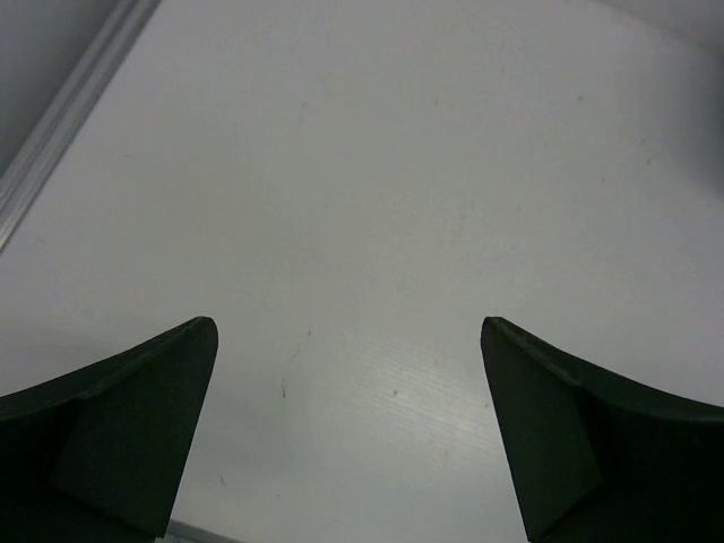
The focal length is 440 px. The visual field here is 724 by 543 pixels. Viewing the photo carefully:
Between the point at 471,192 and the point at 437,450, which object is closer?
the point at 437,450

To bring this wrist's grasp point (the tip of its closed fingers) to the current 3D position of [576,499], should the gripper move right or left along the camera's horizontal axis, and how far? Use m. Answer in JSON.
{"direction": "right", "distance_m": 0.047}

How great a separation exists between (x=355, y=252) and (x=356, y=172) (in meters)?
0.09

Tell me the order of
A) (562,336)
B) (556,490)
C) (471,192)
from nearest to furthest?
(556,490) < (562,336) < (471,192)

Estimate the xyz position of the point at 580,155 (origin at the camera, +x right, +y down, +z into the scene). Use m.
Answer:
(0.249, -0.141, 0.507)

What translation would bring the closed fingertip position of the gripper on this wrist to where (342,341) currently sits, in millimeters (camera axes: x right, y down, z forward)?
(-15, 40, 247)

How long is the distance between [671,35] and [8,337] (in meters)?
0.80

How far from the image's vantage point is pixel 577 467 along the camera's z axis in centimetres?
8.4

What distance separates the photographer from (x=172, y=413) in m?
0.12

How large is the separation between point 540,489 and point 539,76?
0.55 metres

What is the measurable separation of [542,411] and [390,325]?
309 millimetres

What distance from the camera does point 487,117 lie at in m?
0.50

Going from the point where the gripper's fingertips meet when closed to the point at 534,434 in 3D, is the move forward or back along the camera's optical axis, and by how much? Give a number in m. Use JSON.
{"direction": "back", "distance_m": 0.044}

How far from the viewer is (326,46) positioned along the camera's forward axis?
0.49m

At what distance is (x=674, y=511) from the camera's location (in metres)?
0.06

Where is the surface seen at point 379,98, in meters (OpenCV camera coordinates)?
(0.016, -0.195, 0.480)

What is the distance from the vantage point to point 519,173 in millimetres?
483

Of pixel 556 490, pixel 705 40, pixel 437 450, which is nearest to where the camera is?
pixel 556 490

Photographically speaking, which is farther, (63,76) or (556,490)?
(63,76)

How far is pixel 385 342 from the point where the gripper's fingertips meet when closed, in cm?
25.8

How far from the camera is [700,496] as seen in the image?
0.189 ft

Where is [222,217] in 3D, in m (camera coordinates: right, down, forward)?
(-0.133, -0.056, 0.410)

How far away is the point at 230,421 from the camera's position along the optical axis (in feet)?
1.19

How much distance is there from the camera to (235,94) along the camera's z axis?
45.1 cm

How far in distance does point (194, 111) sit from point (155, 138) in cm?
4.7

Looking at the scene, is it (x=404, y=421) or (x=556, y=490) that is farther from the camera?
(x=404, y=421)
